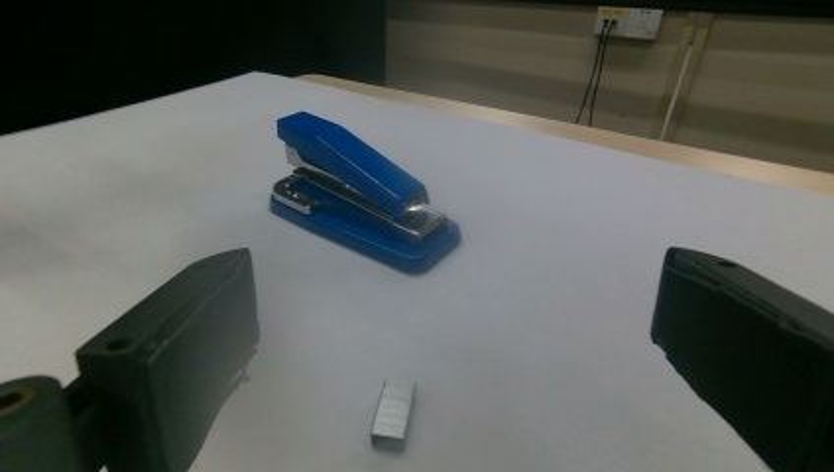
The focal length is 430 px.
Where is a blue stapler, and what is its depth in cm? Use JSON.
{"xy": [349, 195], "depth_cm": 26.5}
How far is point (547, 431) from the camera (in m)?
0.16
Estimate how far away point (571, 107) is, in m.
1.42
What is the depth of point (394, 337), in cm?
19.9
